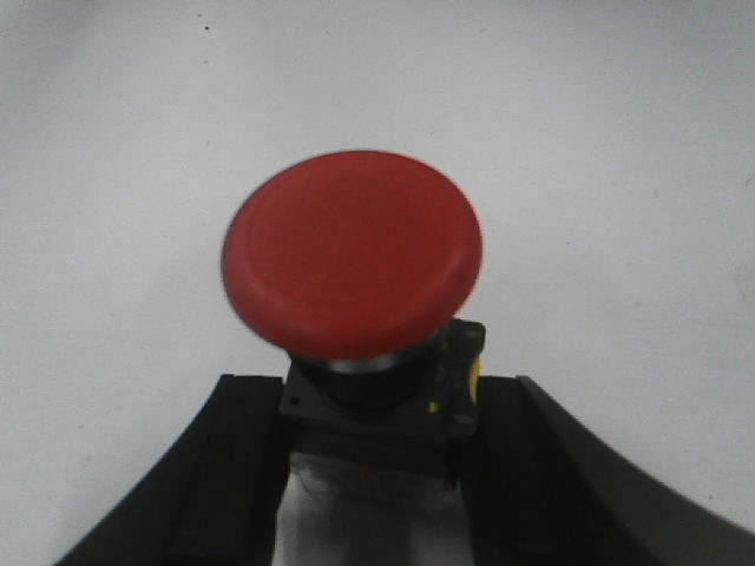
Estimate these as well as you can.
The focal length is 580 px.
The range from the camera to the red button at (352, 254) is 8.1 centimeters.
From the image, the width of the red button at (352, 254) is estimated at 3.6 centimeters.
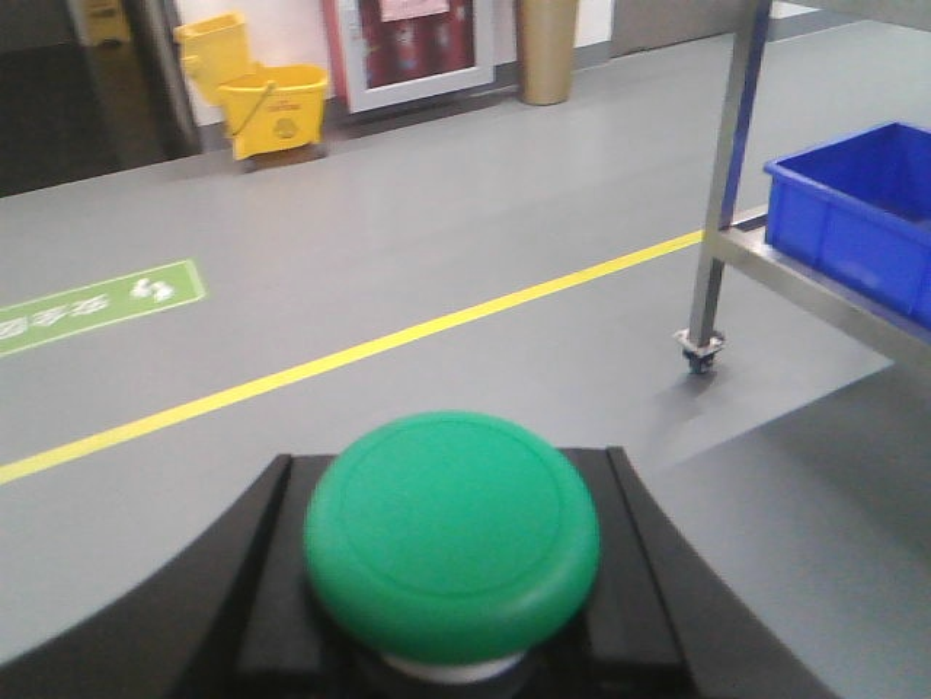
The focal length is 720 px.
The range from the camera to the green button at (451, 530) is 9.2 centimeters.
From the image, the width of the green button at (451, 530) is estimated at 3.8 centimeters.
